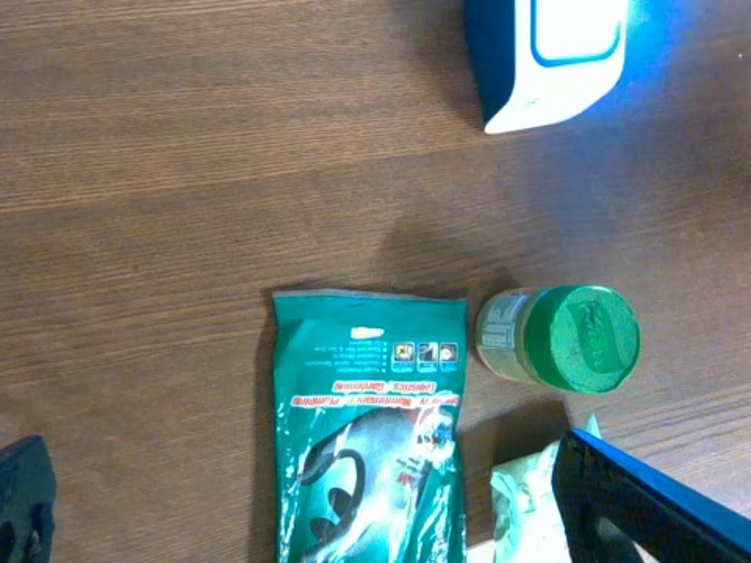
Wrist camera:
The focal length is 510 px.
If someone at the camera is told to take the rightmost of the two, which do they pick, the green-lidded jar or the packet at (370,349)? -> The green-lidded jar
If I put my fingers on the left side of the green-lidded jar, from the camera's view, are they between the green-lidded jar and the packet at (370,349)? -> Yes
